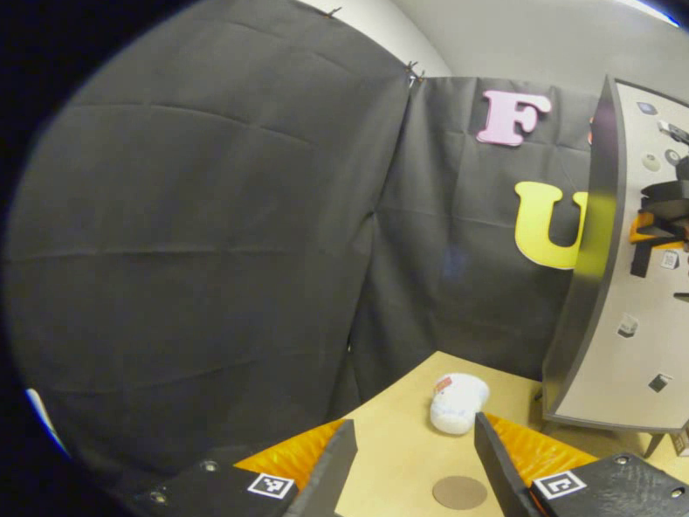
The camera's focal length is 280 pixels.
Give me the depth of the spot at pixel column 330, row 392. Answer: about 41.2 inches
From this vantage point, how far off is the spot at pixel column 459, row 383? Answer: about 21.2 inches
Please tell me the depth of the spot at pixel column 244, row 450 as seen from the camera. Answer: about 28.2 inches
